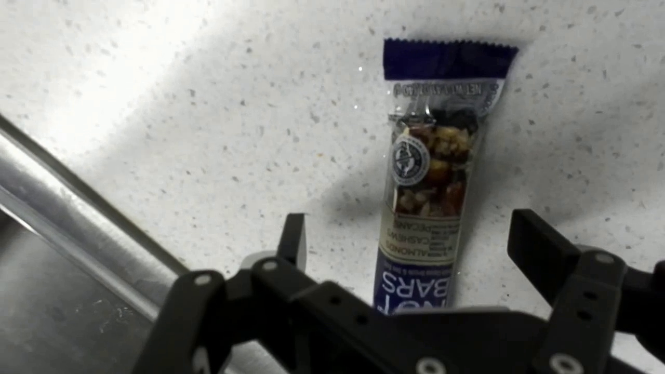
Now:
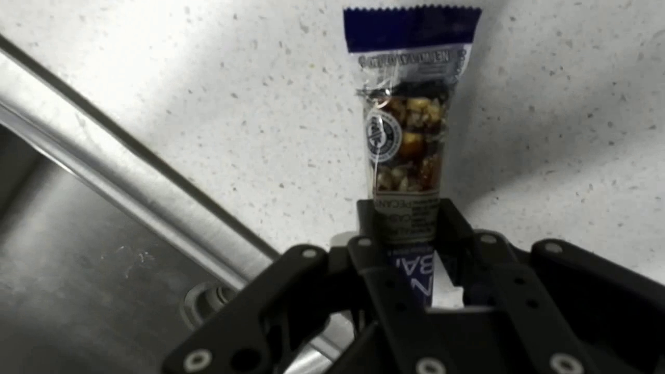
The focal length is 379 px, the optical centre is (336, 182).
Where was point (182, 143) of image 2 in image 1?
[177, 223]
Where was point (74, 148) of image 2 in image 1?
[57, 222]
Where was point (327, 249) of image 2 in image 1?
hidden
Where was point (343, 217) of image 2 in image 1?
hidden
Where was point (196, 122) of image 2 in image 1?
[193, 203]
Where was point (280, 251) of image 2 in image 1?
hidden
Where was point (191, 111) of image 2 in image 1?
[189, 192]
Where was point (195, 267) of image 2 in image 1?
hidden
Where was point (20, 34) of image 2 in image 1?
[9, 106]
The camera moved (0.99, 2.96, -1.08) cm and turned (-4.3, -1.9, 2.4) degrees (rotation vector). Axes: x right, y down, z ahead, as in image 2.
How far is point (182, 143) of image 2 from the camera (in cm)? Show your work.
Match in image 1: (177, 223)
Lens distortion: small
Corrected for the turn = (177, 223) rotated by (4.3, 1.9, -2.4) degrees = (194, 200)
Parallax in y = 200 - 143 = 57 px
Pixels from centre = 200 - 182 = 18 px
Depth = (focal length · move down - pixels from centre · move ahead) / parallax = (379 · 2.96 - 18 · (-1.08)) / 57 = (1121.84 - (-19.44)) / 57 = 1141.28 / 57 = 20.0 cm
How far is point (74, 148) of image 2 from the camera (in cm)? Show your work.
Match in image 1: (57, 222)
Lens distortion: small
Corrected for the turn = (57, 222) rotated by (4.3, 1.9, -2.4) degrees = (79, 204)
Parallax in y = 204 - 148 = 56 px
Pixels from centre = 204 - 182 = 22 px
Depth = (focal length · move down - pixels from centre · move ahead) / parallax = (379 · 2.96 - 22 · (-1.08)) / 56 = (1121.84 - (-23.76)) / 56 = 1145.6 / 56 = 20.5 cm
